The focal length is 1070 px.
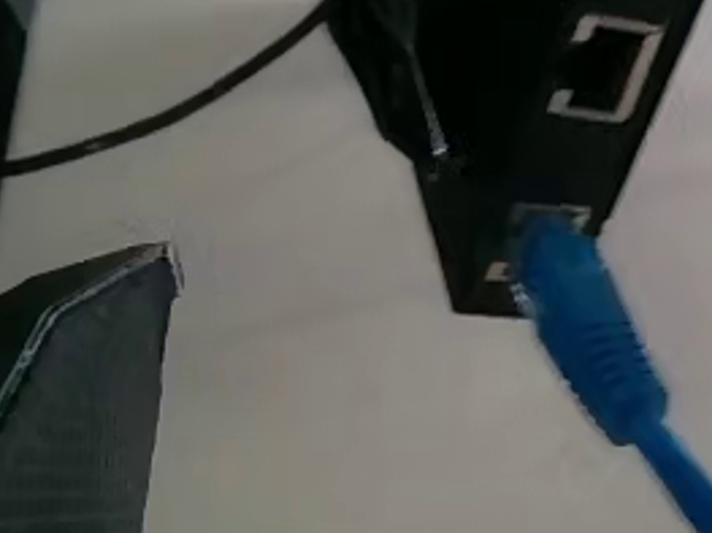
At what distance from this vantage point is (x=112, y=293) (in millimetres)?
88

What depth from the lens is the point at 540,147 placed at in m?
0.14

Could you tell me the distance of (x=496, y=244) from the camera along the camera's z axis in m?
0.15

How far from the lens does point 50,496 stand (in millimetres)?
74

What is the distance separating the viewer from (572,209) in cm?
14.9

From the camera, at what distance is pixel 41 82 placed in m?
0.40

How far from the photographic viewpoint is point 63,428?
7.7cm

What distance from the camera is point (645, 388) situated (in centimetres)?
12.2

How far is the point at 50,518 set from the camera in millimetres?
74
